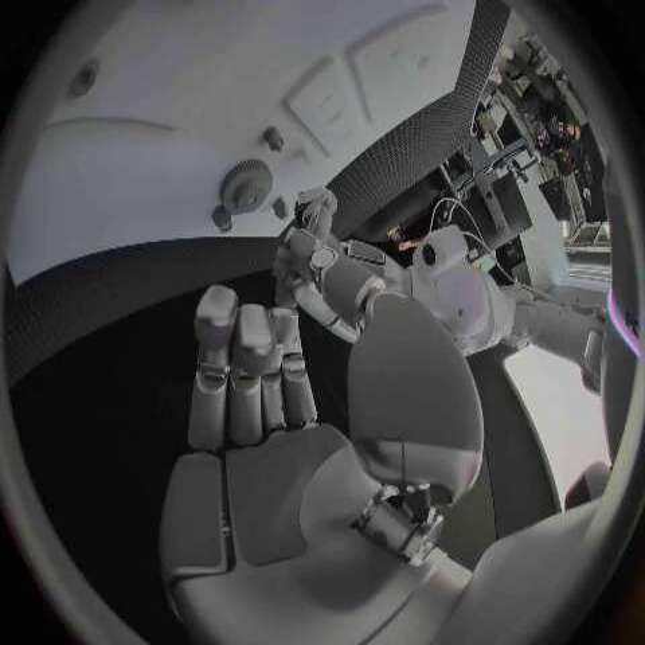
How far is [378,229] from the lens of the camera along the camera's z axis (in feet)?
3.829

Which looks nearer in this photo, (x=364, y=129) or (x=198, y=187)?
(x=198, y=187)

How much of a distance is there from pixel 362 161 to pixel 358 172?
2.7 cm

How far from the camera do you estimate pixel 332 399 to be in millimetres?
962

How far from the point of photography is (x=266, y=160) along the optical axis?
6.25 inches

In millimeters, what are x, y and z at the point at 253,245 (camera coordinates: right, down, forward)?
(-120, -116, 314)

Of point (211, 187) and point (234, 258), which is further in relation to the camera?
point (234, 258)

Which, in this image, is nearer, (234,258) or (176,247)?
(176,247)

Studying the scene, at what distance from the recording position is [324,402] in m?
0.913

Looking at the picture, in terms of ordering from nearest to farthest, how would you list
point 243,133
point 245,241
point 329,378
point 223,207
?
point 243,133, point 223,207, point 245,241, point 329,378

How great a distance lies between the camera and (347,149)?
0.683ft

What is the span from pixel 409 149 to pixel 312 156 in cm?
24.8

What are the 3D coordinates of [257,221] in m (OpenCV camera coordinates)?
(-0.091, -0.123, 0.249)

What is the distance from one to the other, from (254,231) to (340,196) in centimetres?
19.3

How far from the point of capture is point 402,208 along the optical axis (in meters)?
1.050

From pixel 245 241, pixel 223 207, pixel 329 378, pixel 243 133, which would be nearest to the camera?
pixel 243 133

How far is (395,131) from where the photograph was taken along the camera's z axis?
213mm

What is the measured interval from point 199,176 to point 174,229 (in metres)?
0.060

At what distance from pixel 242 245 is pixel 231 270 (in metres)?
0.075

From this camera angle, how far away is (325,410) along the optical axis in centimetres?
89.9

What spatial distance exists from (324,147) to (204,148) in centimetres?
13.8

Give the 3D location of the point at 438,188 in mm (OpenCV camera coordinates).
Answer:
(837, -739, 951)

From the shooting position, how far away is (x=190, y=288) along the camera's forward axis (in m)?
0.276
